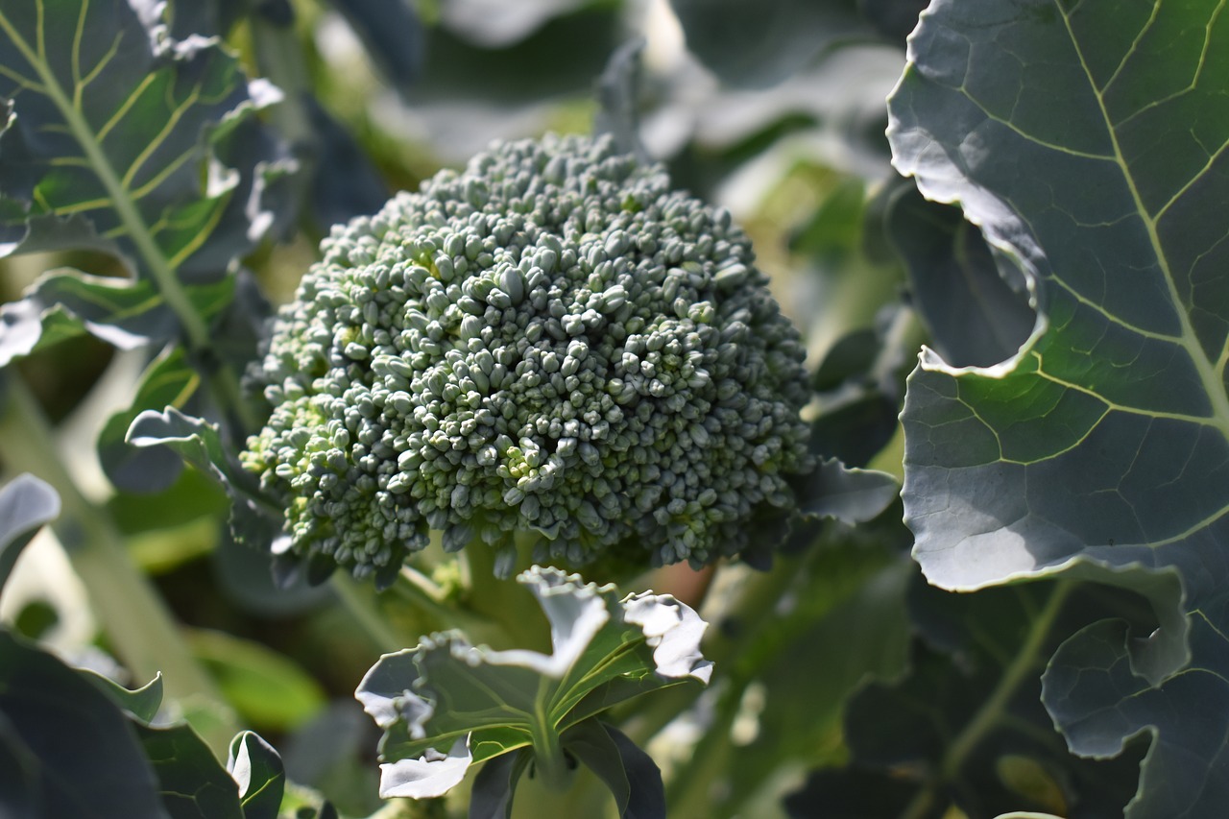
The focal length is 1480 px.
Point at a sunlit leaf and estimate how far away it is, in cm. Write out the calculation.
Position in the image: (525, 686)
Edge pixels: (382, 739), (697, 616)
Size in the image = sqrt((697 - 382)^2 + (739 - 616)^2) = 338 px
Physical size: about 5.5 cm
Depth = focal length * physical size / size in the image = 1480 * 5.5 / 338 = 24.1 cm
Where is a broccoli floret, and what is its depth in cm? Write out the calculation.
Position in the image: (532, 373)
Edge pixels: (267, 397), (798, 349)
Size in the image = sqrt((798 - 267)^2 + (397 - 349)^2) = 533 px
Physical size: about 9.8 cm
Depth = focal length * physical size / size in the image = 1480 * 9.8 / 533 = 27.2 cm
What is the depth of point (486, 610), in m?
0.30
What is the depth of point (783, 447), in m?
0.28
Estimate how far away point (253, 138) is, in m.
0.34
